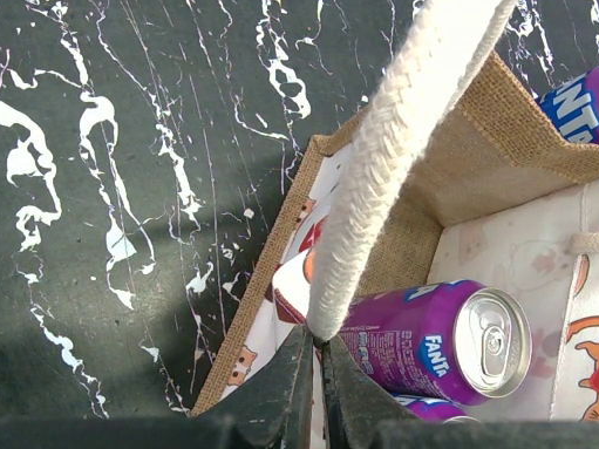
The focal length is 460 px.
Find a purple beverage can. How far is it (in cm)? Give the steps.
Location: (451, 341)
Opposite edges: (428, 285), (444, 399)
Span in pixels = √((444 − 428)² + (399 − 285)²) = 115 px
True span ≈ 5.8 cm
Distance from the camera = focal length × true span ÷ span in pixels = 460 × 5.8 ÷ 115 = 23.2 cm
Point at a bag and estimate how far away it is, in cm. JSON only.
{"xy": [475, 192], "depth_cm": 27.5}
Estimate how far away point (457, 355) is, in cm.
21.2
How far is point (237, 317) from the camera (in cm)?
27.5
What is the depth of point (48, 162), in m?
0.240
